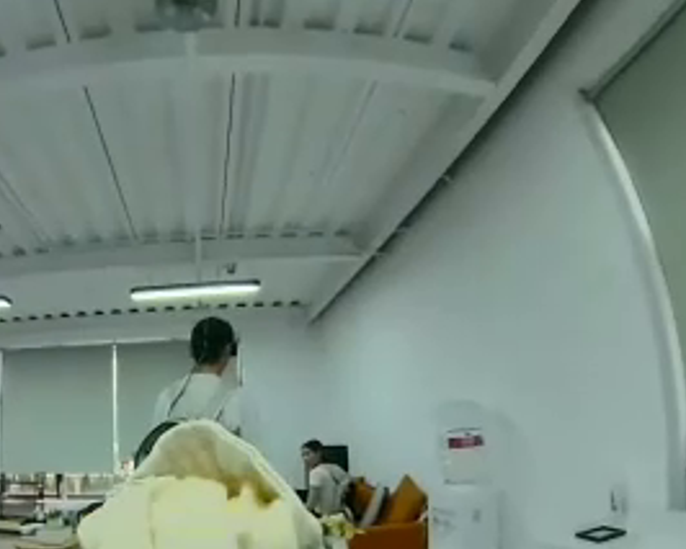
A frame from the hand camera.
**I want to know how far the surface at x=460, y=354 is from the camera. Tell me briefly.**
Close to 2.52 m.

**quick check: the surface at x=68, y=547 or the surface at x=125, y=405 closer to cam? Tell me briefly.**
The surface at x=68, y=547, it seems.

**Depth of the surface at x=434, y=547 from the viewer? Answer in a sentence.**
It's roughly 1.91 m from the lens.

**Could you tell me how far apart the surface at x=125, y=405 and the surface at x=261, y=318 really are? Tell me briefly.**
Straight line: 1.90 m.

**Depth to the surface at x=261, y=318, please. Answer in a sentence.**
That's 4.53 m.

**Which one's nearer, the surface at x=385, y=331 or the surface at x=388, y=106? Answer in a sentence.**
Pretty sure it's the surface at x=388, y=106.

